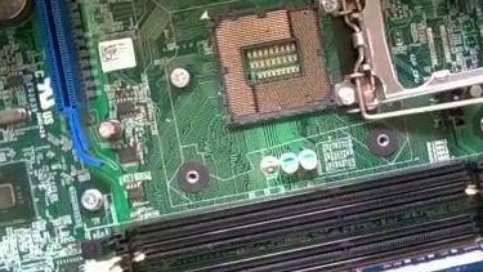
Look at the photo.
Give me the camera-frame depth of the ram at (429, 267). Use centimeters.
~17.7 centimeters
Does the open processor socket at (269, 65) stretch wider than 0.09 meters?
no
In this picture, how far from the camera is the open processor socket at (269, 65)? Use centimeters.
~19.5 centimeters
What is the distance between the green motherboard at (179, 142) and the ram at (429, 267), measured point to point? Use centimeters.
~10.2 centimeters
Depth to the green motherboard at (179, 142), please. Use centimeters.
~19.4 centimeters
